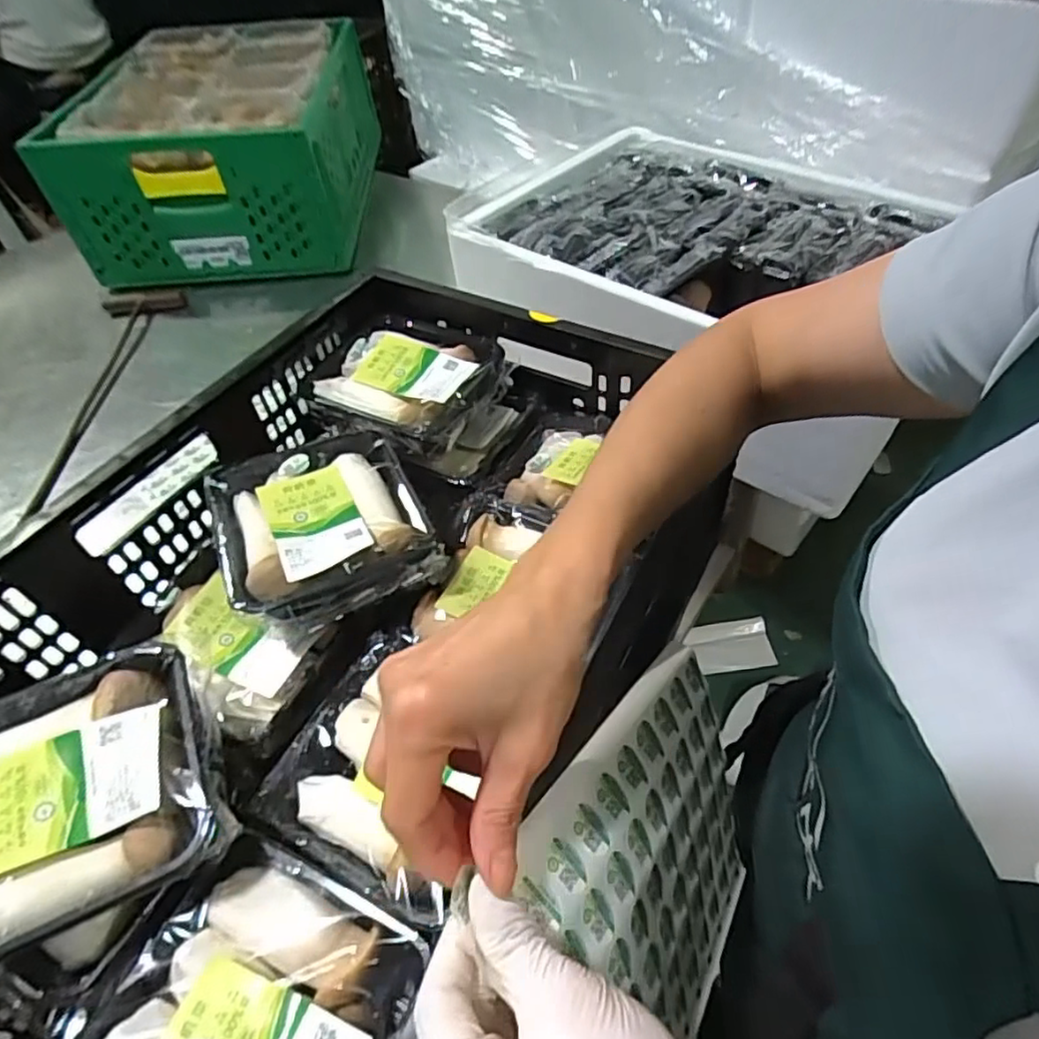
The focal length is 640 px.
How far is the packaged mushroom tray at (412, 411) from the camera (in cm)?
59.3
